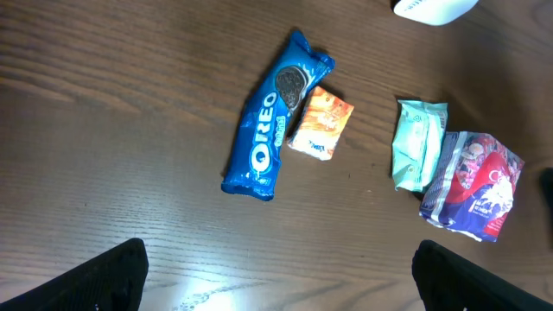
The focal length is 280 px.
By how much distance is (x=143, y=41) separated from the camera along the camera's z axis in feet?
0.939

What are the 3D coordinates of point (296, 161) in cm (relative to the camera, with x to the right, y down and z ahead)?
(2.2, 0.7, 34.4)

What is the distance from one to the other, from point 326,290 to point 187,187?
22.7 centimetres

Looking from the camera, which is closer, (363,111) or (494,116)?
(363,111)

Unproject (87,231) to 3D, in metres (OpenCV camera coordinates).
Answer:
(-0.198, 0.078, 0.287)

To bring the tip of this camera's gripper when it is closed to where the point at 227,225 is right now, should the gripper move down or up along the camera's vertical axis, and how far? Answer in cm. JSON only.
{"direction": "down", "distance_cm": 4.6}

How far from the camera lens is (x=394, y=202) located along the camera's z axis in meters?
0.390

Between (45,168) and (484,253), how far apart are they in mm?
606

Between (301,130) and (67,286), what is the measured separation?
26.5cm

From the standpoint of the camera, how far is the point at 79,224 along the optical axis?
28.4cm

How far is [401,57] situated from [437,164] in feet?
0.493

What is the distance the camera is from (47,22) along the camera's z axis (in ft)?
0.860

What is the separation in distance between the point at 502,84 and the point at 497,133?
76 millimetres

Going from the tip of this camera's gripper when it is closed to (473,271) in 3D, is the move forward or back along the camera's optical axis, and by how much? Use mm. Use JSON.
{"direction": "back", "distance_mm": 26}

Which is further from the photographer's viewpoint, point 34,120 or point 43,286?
point 34,120

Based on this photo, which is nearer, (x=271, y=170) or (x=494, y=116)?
(x=271, y=170)

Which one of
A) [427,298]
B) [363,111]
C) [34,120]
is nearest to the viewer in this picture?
[427,298]

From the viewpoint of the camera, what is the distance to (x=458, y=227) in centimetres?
33.7

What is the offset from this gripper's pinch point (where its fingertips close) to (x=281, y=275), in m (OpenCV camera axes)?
(0.004, 0.116, 0.257)

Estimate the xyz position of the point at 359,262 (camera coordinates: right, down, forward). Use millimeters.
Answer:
(109, 145, 383)

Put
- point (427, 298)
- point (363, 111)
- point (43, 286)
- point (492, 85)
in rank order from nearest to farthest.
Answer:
point (43, 286) < point (427, 298) < point (363, 111) < point (492, 85)

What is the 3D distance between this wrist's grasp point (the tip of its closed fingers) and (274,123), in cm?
21.2

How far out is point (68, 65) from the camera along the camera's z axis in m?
0.270

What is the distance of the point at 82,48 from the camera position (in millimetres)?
272

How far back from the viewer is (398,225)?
1.299 feet

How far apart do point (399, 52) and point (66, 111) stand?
395 mm

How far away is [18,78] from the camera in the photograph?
260 mm
